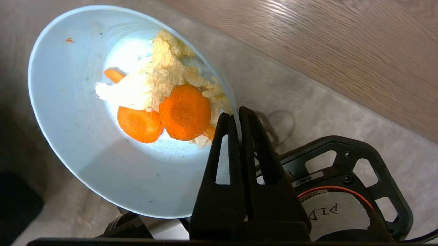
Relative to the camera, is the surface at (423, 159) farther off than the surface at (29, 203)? no
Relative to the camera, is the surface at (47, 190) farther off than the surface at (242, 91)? yes
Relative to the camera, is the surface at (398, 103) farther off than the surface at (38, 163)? no
